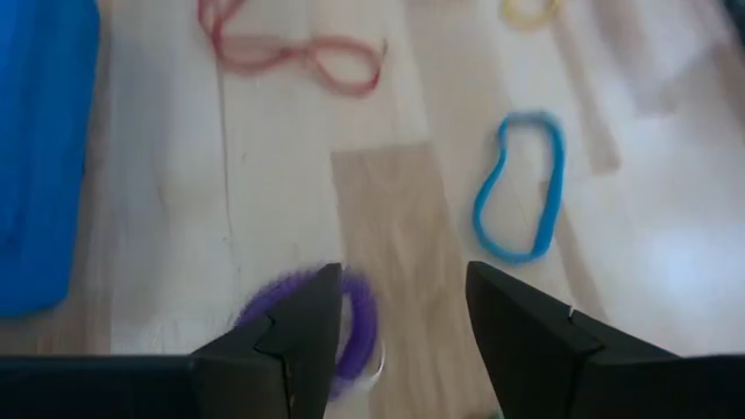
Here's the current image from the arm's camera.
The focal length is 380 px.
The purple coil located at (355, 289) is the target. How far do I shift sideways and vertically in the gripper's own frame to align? left 0.018 meters, then down 0.020 meters
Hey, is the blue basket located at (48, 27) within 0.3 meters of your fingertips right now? yes
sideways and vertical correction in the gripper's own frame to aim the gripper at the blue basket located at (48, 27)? left 0.115 meters, then up 0.070 meters
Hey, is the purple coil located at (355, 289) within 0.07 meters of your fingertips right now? yes
